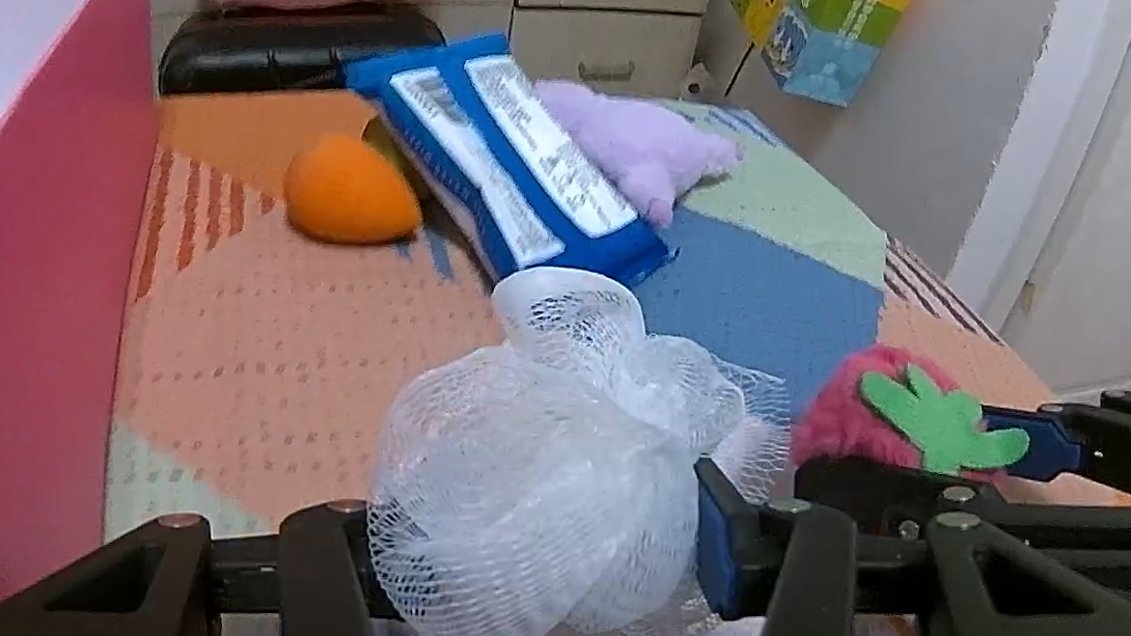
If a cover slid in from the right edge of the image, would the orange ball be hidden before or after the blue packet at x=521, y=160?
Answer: after
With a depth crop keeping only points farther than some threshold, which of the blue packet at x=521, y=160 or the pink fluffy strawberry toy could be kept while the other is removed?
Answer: the blue packet
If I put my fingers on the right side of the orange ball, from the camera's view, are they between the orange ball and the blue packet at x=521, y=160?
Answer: yes
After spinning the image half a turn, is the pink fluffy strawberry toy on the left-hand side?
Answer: yes
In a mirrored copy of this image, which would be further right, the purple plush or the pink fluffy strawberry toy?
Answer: the purple plush
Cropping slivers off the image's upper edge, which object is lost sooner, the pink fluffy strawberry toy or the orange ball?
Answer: the orange ball
